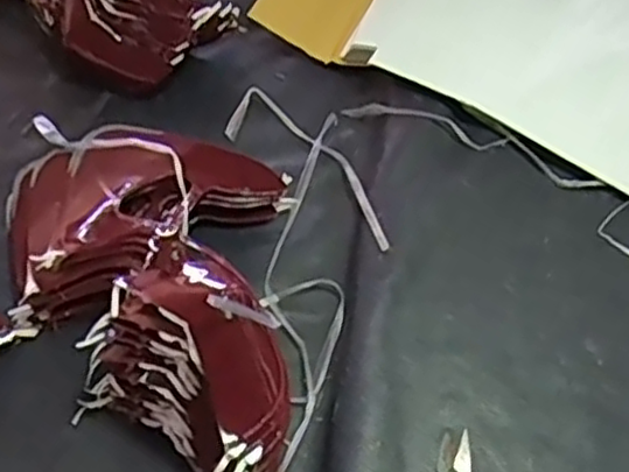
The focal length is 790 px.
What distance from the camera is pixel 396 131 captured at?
695 millimetres

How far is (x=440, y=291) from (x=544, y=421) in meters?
0.123

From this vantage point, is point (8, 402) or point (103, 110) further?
point (103, 110)

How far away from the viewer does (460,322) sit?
59.2cm

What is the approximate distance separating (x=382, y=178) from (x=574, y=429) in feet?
0.818

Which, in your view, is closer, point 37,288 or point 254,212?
point 37,288

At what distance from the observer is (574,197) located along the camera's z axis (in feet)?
2.151

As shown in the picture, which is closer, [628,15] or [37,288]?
[37,288]

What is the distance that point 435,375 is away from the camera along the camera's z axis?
567 mm

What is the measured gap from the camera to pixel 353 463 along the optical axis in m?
0.528

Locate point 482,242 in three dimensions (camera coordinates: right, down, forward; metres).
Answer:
(0.136, 0.006, 0.632)

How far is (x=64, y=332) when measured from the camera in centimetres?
62.3

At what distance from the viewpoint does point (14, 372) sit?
600 mm

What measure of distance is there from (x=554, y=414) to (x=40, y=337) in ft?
1.272

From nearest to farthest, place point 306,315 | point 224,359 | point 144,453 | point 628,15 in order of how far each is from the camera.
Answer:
1. point 224,359
2. point 144,453
3. point 306,315
4. point 628,15

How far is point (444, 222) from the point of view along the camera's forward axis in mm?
635

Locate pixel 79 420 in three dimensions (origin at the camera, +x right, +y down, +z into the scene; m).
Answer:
(-0.168, 0.133, 0.579)

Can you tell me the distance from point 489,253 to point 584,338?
98 millimetres

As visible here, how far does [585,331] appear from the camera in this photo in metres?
0.589

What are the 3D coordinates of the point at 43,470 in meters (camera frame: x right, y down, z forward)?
(-0.188, 0.163, 0.562)

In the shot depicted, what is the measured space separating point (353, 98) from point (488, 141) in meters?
0.137

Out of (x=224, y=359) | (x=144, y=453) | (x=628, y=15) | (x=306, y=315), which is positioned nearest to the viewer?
(x=224, y=359)

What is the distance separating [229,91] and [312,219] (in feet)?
0.564
